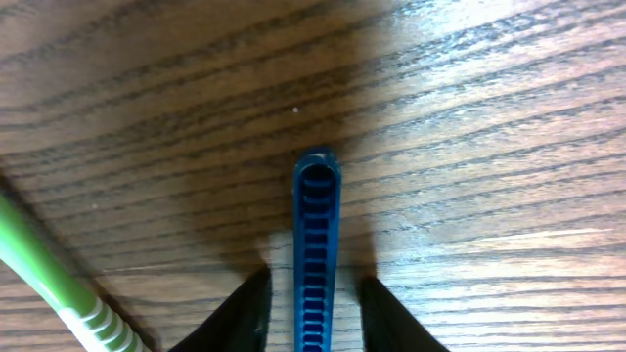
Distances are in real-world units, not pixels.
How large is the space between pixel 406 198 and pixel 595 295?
0.070 meters

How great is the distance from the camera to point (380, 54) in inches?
2.73

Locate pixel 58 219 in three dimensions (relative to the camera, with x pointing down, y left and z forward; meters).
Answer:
(0.012, 0.073, 0.089)

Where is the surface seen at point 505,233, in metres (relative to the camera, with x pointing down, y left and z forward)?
(0.016, -0.053, 0.088)

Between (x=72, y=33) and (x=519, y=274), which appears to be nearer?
(x=72, y=33)

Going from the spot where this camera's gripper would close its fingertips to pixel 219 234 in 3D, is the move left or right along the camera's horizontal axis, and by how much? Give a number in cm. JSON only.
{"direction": "left", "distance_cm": 2.6}

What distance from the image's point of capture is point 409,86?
72 mm

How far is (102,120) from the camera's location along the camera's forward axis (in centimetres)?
7.7

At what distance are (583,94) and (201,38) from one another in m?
0.087

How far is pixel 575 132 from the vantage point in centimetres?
7.5

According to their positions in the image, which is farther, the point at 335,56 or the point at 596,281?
the point at 596,281

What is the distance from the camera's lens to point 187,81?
0.072 metres

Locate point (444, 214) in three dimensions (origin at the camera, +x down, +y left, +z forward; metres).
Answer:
(0.010, -0.035, 0.086)

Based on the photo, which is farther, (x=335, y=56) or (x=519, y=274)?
(x=519, y=274)

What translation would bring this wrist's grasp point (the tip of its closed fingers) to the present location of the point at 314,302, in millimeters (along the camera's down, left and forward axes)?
(2, -1, -5)

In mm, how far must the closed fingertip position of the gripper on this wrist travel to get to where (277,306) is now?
15

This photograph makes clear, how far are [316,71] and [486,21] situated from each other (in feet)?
0.122

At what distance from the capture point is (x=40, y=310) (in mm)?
105

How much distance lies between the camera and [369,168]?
8.1 cm

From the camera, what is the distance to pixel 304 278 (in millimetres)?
86

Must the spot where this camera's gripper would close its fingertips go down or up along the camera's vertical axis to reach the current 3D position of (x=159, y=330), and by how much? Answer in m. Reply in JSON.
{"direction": "down", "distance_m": 0.019}

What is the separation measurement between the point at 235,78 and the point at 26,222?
7.1 centimetres

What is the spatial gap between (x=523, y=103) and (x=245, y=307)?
79 mm

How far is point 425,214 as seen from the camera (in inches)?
3.37

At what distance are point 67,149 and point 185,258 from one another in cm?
4.2
